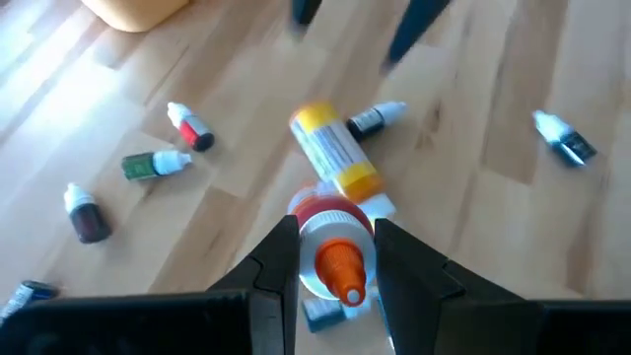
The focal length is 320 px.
As the crow flies, the surface at (367, 141) to the surface at (480, 108) is 99 mm.
As the crow flies, the surface at (491, 40) to the surface at (444, 74) is 62 mm.
As the crow flies, the surface at (191, 248) to the surface at (17, 291) is 106 mm.
